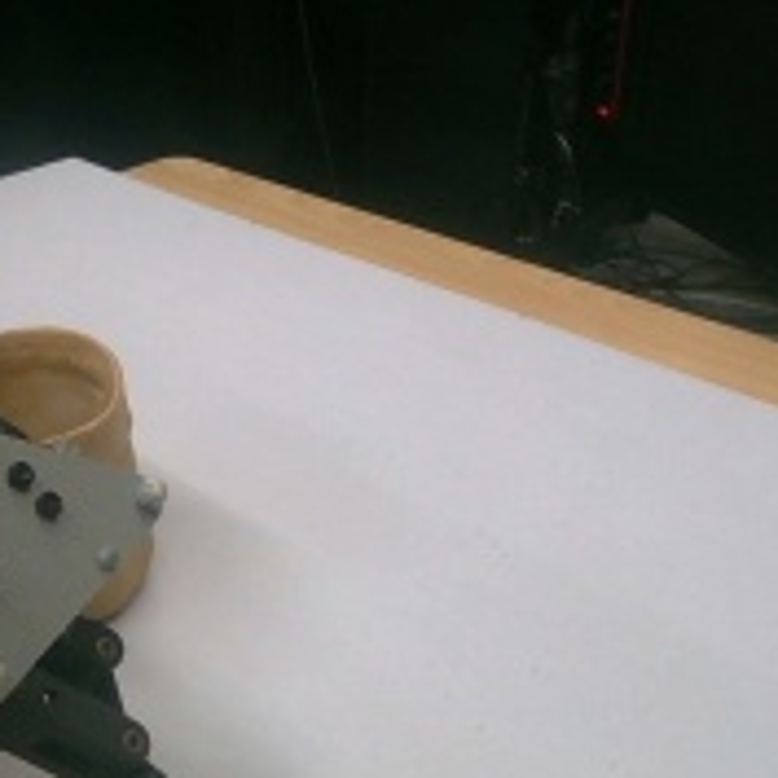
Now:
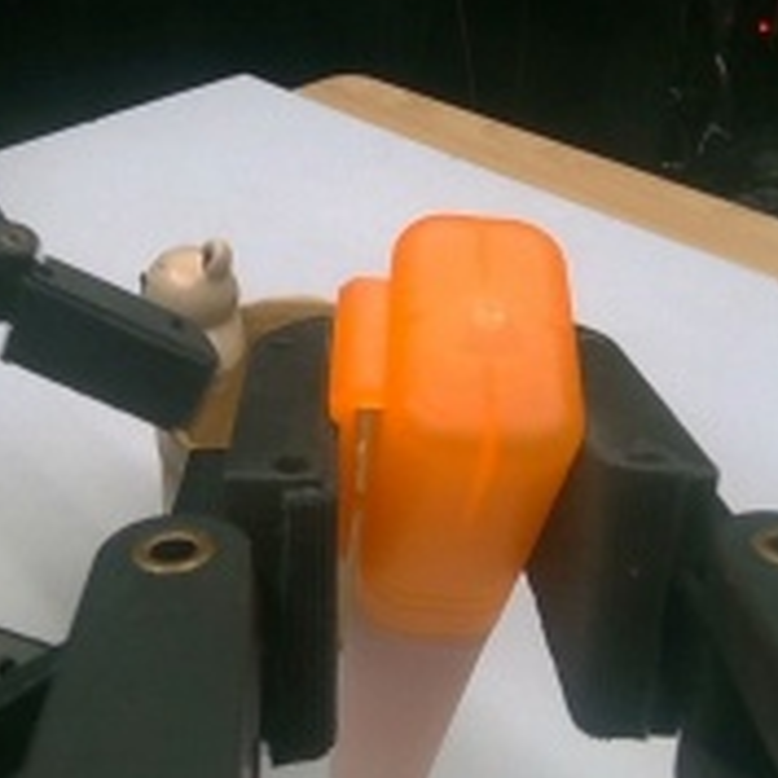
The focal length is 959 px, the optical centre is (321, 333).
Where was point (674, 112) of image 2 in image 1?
[524, 190]
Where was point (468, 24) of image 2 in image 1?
[323, 114]
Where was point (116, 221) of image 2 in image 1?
out of view
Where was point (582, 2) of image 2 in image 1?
[427, 91]
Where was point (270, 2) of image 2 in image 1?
[132, 97]
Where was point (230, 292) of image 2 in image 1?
out of view
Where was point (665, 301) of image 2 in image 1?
[419, 336]
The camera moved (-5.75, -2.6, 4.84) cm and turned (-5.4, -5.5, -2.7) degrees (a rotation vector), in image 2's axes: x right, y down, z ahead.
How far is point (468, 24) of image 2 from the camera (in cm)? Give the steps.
In image 1: (323, 114)
Lens distortion: small
Corrected for the turn = (323, 114) rotated by (5.4, 5.5, 2.7) degrees = (430, 18)
Disparity in x = 430 − 468 = -38 px
Pixels from centre = 430 − 321 = 109 px
Depth = (focal length × move right − pixels from centre × move ahead) / disparity = (959 × (-5.75) − 109 × 4.84) / (-38) = (-5514.25 − 527.56) / (-38) = -6041.81 / (-38) = 159.0 cm
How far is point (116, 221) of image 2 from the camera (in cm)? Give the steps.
In image 1: out of view, so can't triangulate
Depth by eye ≈ 50.2 cm
